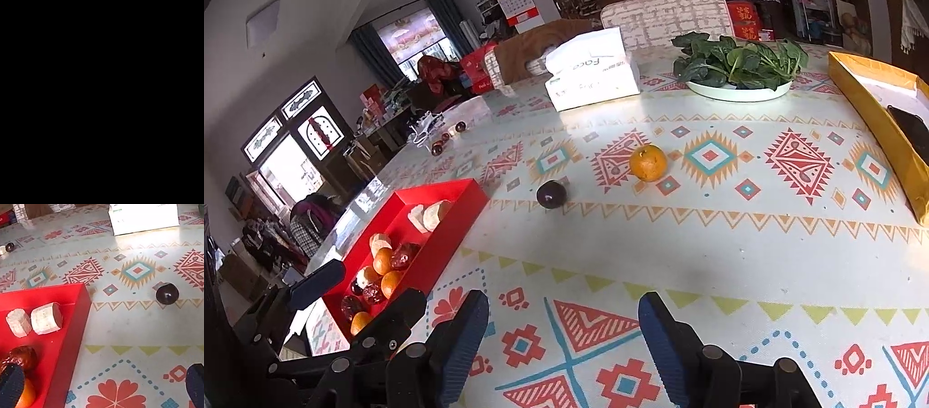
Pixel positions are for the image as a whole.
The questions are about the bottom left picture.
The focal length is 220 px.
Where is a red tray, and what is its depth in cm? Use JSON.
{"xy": [71, 335], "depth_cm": 22.6}
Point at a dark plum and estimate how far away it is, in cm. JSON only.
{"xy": [167, 293], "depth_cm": 24.9}
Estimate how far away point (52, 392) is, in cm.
17.4
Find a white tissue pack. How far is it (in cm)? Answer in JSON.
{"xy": [142, 209], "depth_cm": 39.8}
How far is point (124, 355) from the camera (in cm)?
22.3
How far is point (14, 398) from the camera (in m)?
0.092
